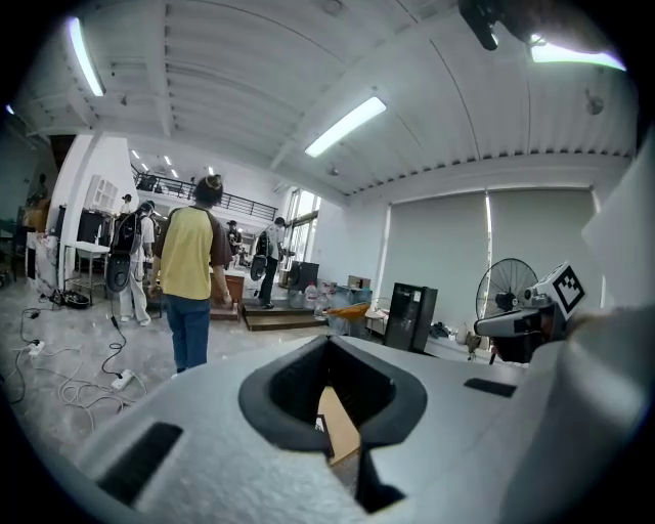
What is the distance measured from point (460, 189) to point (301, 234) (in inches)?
207.33

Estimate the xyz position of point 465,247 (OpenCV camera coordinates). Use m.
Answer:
(2.043, -0.191, 1.830)

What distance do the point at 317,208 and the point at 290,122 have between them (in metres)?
3.833

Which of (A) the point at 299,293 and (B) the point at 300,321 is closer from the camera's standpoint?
(B) the point at 300,321

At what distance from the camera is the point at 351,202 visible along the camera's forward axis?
3.675 m

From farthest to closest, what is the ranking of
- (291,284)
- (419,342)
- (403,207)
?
(291,284) > (403,207) > (419,342)

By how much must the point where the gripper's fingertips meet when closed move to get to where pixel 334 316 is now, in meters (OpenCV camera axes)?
(0.131, 0.985, 2.616)

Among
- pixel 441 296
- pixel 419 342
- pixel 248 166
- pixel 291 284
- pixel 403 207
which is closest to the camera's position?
pixel 419 342

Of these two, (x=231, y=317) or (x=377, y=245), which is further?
(x=377, y=245)

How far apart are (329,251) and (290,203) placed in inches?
142.03

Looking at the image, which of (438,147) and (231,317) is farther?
(231,317)

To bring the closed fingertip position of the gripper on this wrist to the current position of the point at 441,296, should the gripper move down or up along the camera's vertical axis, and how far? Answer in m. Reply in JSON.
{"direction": "down", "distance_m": 0.498}

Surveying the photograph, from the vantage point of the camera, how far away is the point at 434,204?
2.281 meters

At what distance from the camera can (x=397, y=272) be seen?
105.35 inches

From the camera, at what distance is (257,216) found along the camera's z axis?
18.454 feet

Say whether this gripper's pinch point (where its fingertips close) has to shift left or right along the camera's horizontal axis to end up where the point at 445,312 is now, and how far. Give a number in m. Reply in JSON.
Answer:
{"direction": "right", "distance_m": 1.762}

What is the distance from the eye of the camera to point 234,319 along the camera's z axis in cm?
221.3

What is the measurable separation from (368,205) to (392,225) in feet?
2.387

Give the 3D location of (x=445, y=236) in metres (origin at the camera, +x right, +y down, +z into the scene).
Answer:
(1.887, -0.367, 2.086)

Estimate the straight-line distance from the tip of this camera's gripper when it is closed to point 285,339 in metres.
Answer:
2.280

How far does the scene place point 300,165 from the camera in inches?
104.60

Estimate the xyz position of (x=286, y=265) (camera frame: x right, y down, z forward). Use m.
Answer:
(-1.625, 0.222, 6.093)

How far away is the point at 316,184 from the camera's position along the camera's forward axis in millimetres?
3167

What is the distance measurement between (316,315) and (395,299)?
166.4 centimetres

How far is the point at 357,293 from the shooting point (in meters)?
2.525

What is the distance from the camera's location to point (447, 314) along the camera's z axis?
6.137 ft

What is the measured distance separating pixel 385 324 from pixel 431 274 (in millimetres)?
1134
